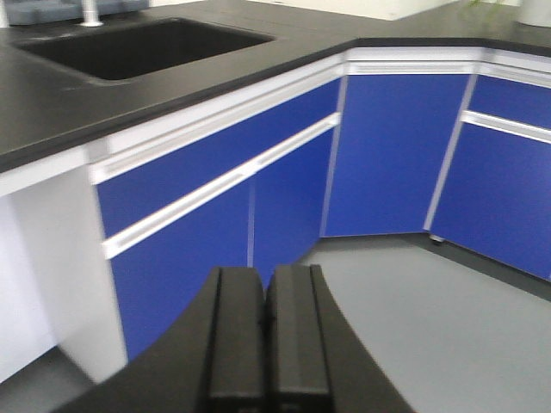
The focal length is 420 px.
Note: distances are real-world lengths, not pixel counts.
The distance from pixel column 332, row 278 to pixel column 39, row 260 is 883 millimeters.
Pixel column 332, row 278 lies at roughly 1408 millimeters from the camera.
Pixel column 497, row 291 sits 1399 millimeters from the camera.
For pixel column 120, row 25 versus pixel column 39, row 260, the deeper object is pixel column 120, row 25.
